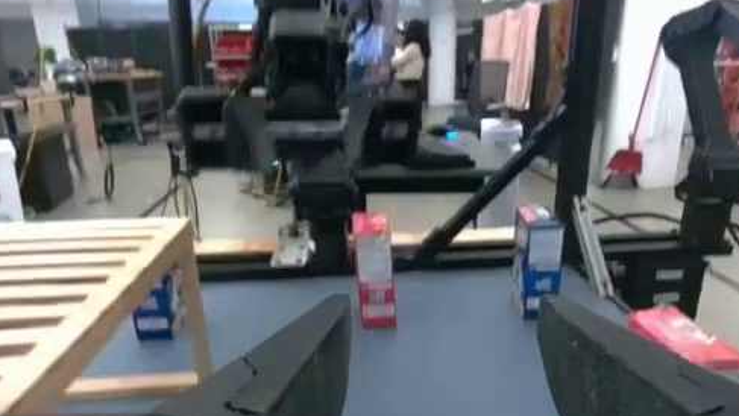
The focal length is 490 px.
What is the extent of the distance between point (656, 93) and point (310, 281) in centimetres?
404.9

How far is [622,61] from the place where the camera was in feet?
12.607

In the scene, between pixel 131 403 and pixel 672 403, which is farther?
pixel 131 403

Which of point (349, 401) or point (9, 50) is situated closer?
point (349, 401)

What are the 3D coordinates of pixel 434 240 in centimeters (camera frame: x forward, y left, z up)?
(72.2, -9.7, -4.9)

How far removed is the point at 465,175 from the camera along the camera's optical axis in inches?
42.71

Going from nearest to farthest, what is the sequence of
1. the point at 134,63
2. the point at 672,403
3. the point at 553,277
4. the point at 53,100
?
1. the point at 672,403
2. the point at 553,277
3. the point at 53,100
4. the point at 134,63

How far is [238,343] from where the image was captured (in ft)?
1.808

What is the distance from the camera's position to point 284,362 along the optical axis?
0.072 meters

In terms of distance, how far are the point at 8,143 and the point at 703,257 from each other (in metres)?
4.064

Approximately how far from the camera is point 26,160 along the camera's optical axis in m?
3.721

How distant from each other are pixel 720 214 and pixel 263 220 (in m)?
2.876

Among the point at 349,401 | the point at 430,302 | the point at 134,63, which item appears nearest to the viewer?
the point at 349,401

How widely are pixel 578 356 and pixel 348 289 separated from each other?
60.5cm

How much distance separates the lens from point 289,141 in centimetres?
40.5

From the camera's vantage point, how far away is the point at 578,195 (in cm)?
71.0

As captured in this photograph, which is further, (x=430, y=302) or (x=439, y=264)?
(x=439, y=264)

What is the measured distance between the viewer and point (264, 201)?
3.729 metres

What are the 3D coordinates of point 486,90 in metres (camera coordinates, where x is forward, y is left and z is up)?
(4.657, -1.116, 1.114)

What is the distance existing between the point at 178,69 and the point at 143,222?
810mm

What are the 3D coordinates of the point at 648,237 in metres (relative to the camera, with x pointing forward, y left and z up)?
(0.784, -0.465, -0.049)

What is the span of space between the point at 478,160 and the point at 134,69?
4.549 metres

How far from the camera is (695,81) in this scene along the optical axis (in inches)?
29.28
